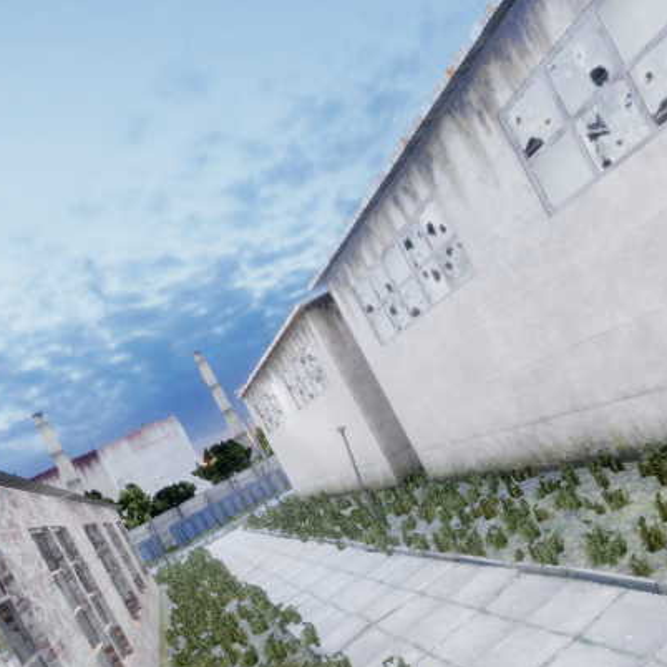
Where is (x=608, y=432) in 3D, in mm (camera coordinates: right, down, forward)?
(5568, 2005, 10094)

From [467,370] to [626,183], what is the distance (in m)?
6.26

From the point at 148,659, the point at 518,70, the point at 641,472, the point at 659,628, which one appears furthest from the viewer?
the point at 148,659

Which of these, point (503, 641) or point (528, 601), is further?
point (528, 601)

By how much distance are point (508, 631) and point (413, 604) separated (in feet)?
8.83

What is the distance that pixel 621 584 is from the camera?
586 centimetres

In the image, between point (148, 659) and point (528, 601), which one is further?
point (148, 659)

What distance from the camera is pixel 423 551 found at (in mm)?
10690

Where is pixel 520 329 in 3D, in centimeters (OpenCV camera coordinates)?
(408, -4, 1130)

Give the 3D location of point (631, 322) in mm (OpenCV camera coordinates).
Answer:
(5189, -163, 8899)

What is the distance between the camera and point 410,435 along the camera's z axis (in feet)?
57.3

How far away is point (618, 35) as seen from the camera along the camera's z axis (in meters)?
13.8

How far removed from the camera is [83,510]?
1610cm

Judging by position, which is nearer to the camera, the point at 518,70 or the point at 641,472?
the point at 641,472

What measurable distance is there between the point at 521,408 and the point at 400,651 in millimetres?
6680

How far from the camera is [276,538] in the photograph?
80.0ft

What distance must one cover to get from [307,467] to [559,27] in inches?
982

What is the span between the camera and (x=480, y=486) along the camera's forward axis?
45.7 feet

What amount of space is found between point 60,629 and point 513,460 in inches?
408

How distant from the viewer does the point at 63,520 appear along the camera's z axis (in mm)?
11893

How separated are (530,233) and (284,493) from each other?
42740 millimetres

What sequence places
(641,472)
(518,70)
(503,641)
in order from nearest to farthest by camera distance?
(503,641) < (641,472) < (518,70)

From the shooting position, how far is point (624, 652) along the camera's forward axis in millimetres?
4736
